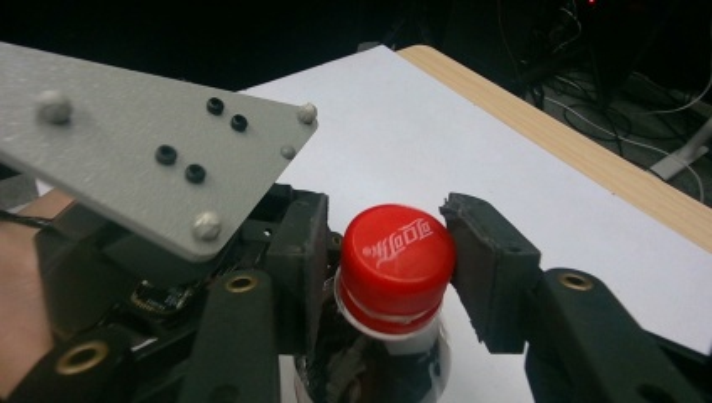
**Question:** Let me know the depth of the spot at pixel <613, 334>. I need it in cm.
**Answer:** roughly 6.7 centimetres

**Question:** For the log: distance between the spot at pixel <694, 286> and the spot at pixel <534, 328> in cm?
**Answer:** roughly 33.4 centimetres

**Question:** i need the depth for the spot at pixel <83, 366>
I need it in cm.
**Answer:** roughly 6.4 centimetres

